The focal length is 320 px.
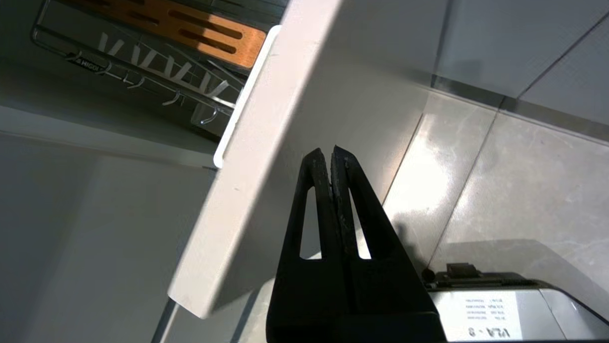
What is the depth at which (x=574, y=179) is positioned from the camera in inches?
28.99

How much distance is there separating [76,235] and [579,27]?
65.6 cm

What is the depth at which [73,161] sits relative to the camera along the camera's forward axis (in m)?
0.296

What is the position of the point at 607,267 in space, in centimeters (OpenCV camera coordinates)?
(65.9, 20.8, 70.2)

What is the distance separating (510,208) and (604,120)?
254 millimetres

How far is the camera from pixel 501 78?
0.639m

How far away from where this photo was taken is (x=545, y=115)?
755mm

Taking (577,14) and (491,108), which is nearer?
(577,14)

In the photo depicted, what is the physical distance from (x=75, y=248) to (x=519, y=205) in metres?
0.867

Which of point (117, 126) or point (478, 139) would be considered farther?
point (478, 139)

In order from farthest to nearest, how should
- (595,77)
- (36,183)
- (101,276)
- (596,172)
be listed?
(596,172) > (595,77) > (101,276) > (36,183)

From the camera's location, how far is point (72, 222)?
0.317 meters

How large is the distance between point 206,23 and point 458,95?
2.186 ft

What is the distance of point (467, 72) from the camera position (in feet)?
2.192

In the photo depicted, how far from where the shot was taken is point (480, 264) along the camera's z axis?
0.786m

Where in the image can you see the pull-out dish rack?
[148, 57]

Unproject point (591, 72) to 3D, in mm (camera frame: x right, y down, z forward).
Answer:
(449, -154, 508)

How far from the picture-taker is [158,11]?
0.433m
